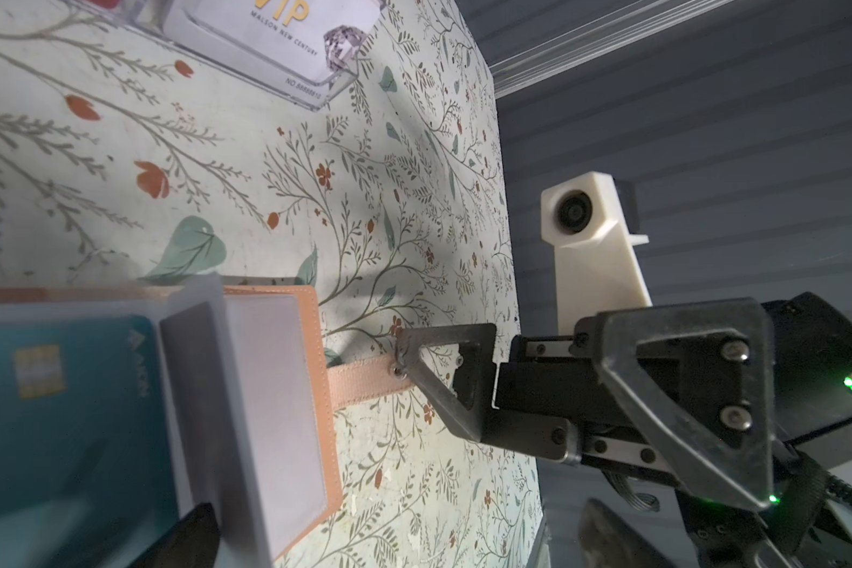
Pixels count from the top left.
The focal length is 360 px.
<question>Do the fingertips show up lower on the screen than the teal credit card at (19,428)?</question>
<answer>yes</answer>
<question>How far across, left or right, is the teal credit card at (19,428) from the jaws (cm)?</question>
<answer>8.3 to the left</answer>
